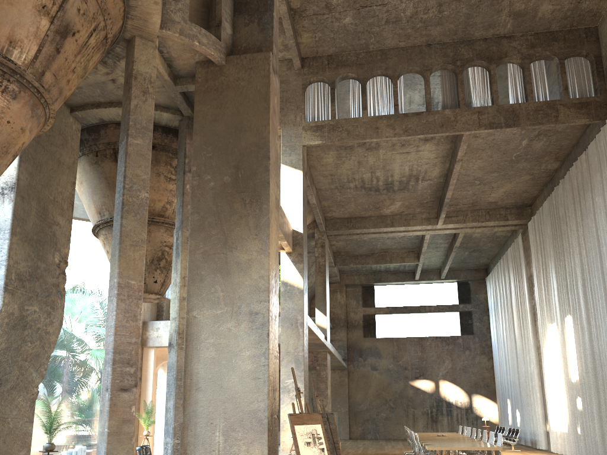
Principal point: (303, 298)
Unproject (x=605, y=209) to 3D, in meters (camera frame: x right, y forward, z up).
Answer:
(7.78, 13.41, 2.28)

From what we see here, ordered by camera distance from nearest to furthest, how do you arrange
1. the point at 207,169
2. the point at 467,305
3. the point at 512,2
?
the point at 207,169 → the point at 512,2 → the point at 467,305

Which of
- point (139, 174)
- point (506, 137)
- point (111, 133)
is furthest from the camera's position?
point (506, 137)

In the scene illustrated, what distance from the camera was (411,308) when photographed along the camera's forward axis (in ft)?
97.9

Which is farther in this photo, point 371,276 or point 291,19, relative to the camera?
point 371,276

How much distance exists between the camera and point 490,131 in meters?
13.8

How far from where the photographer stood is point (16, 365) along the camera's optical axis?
734cm

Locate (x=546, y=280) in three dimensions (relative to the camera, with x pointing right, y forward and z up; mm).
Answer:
(8579, 18367, 613)

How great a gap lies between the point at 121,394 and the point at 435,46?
43.1ft

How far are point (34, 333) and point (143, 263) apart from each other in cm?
252

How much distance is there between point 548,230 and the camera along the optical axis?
18.0 m

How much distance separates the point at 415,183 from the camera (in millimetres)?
18356

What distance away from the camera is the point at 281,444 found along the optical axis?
12.9m

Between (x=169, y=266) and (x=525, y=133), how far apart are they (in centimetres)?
1120

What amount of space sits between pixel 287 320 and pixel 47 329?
665 cm

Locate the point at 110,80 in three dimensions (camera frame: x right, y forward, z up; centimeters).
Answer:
(-290, 782, 327)

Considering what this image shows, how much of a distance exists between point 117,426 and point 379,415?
24467 mm

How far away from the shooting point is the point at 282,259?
45.5 feet

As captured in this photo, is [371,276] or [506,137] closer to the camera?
[506,137]

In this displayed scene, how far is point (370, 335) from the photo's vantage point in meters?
29.8

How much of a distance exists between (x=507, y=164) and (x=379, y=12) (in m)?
6.59

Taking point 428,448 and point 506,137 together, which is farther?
point 506,137

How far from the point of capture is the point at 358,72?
48.2ft
